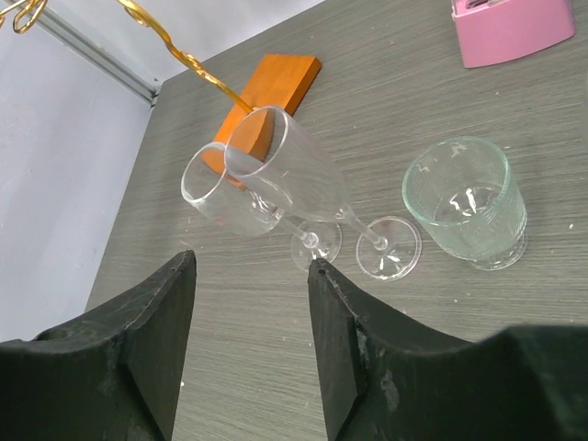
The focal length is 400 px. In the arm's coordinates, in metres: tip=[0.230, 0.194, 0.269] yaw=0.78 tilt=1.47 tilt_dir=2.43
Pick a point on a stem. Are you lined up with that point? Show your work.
Stem: at (308, 238)
Where the gripper would land if lowered straight down: (463, 373)
Offset right in the picture ≈ -0.128 m
Offset up in the picture ≈ 0.168 m
Picture right, in the arm's axes = (cos(yaw), sin(yaw)) = (cos(0.78), sin(0.78)) = (0.711, 0.703)
Picture up, in the arm's axes = (-sin(yaw), cos(yaw)) = (-0.703, 0.711)
Move = offset right × picture right + offset up × picture up = -0.128 × (0.711, 0.703) + 0.168 × (-0.703, 0.711) = (-0.209, 0.029) m
Target = tip + move = (0.230, 0.194) + (-0.209, 0.029) = (0.021, 0.223) m
Distance to move = √((-0.209)² + 0.029²) = 0.211 m
Lined up (within 0.02 m)? 0.211 ≥ 0.02, so no
